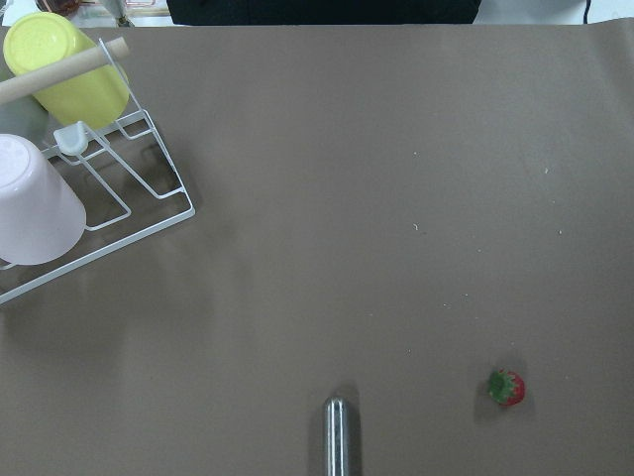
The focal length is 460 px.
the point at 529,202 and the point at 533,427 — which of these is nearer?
the point at 533,427

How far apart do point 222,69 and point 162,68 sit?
0.224ft

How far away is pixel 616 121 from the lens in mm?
540

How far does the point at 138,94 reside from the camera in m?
0.520

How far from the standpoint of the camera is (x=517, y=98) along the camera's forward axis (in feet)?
1.780

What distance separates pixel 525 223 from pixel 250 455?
36.0 centimetres

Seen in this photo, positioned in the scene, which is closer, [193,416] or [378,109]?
[193,416]

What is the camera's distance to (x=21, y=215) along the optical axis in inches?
12.73

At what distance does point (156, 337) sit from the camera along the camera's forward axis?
436 mm

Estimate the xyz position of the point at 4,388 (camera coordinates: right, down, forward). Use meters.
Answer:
(-0.284, 0.134, 0.415)

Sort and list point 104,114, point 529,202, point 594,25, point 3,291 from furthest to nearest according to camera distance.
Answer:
point 594,25, point 529,202, point 3,291, point 104,114

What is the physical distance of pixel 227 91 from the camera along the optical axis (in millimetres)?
527

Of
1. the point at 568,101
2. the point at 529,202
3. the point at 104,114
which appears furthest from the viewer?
the point at 568,101

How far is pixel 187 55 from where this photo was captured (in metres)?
0.540

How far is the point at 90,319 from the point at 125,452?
0.125m

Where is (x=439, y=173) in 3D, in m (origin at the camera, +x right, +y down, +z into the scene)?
(0.134, -0.074, 0.507)

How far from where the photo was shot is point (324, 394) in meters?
0.428

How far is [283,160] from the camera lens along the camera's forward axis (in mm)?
502

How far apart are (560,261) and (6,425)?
0.553 meters

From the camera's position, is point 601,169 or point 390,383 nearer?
point 390,383

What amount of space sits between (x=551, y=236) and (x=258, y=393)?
342 millimetres

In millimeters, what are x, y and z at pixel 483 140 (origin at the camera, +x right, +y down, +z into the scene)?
(189, -114, 523)

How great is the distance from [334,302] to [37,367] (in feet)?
0.925
